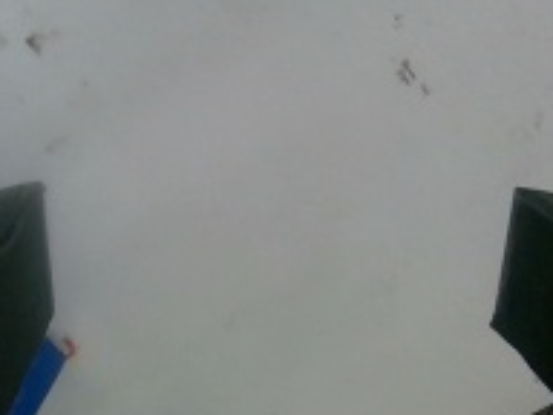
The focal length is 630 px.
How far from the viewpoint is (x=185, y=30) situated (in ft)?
0.775

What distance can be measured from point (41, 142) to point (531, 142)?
196mm

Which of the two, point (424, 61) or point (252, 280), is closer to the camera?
point (424, 61)

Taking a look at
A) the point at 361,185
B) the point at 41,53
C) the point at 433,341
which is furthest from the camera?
the point at 433,341

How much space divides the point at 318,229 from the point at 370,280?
33 mm

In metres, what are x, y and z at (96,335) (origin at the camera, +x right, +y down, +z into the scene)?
(-0.082, 0.058, 0.279)

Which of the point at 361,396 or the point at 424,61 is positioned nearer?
the point at 424,61

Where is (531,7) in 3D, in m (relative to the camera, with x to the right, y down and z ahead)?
(0.094, -0.074, 0.239)

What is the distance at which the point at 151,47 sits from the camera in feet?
0.779

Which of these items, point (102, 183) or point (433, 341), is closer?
point (102, 183)

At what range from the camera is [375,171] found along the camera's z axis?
0.257 m

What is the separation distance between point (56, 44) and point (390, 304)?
176mm

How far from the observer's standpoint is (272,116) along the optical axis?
248 millimetres

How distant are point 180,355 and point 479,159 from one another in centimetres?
15.3

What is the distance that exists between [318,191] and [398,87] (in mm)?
52

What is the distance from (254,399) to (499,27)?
18.9 centimetres

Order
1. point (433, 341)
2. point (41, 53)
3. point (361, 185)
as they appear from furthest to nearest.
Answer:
point (433, 341), point (361, 185), point (41, 53)

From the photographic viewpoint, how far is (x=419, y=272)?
0.895ft

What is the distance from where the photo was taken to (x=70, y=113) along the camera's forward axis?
0.803 feet

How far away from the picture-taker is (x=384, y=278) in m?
0.273

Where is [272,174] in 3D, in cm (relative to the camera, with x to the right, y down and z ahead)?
(-0.2, -1.4, 25.6)

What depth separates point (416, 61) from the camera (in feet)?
0.799

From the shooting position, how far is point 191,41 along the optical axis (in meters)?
0.238
